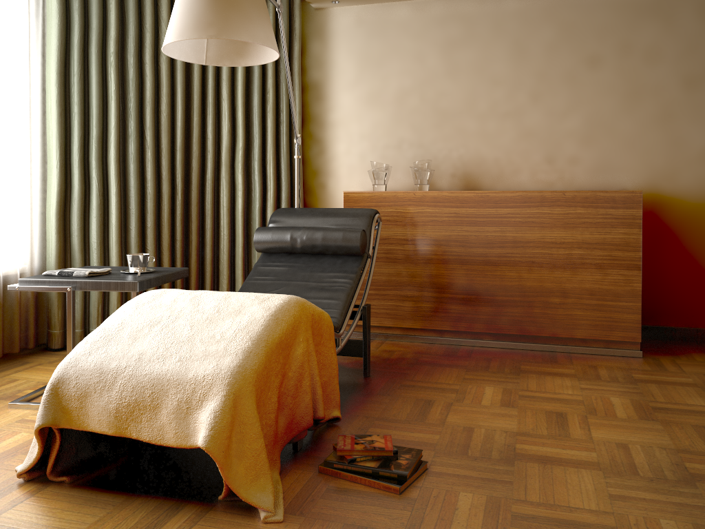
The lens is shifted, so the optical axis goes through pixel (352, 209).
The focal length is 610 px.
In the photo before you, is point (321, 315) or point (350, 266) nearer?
point (321, 315)

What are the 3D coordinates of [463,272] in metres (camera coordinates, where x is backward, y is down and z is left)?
(-3.52, 0.36, -0.64)

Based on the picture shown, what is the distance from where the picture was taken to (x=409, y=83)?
13.2 ft

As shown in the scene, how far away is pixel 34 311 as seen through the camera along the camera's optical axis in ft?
10.8

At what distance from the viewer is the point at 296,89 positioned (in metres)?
4.02

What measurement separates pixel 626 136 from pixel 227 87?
96.9 inches

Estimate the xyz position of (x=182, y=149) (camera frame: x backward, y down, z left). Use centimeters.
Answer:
(-367, -37, 103)

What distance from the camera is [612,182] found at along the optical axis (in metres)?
3.69

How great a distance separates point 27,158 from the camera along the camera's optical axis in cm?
326

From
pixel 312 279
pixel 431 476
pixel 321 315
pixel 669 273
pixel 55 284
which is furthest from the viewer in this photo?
pixel 669 273

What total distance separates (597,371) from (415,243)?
3.89ft

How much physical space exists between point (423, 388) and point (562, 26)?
2.40 metres

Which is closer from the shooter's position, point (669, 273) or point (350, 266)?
point (350, 266)

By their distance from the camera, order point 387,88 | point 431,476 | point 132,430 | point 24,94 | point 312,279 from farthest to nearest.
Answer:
1. point 387,88
2. point 24,94
3. point 312,279
4. point 431,476
5. point 132,430

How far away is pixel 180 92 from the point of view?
365 centimetres

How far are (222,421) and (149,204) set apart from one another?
2228 mm

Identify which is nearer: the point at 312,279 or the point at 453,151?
the point at 312,279

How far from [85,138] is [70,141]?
3.5 inches

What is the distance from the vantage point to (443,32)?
3969 mm

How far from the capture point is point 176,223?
3674 millimetres

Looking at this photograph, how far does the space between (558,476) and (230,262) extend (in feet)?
8.23

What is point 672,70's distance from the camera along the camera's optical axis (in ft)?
11.8

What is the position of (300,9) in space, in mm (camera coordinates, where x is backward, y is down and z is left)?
(-4025, -1321, 344)
